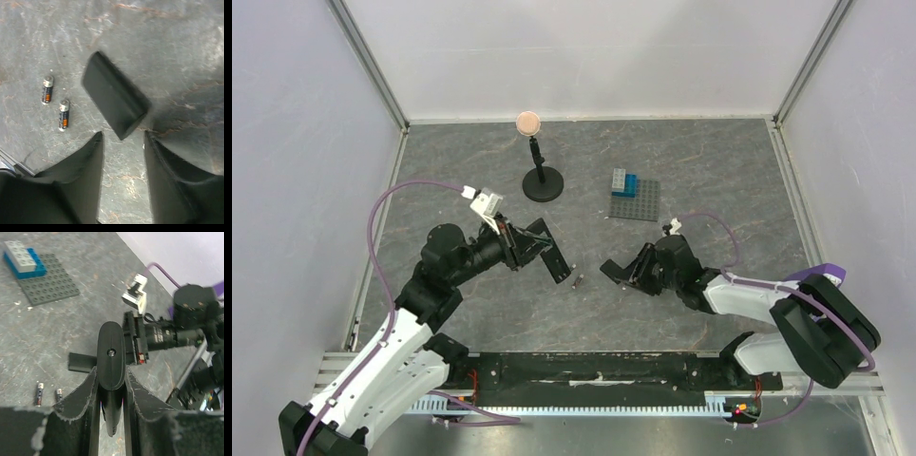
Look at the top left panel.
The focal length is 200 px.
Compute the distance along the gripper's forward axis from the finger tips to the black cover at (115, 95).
2.2 centimetres from the fingertips.

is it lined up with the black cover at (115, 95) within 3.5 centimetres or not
Yep

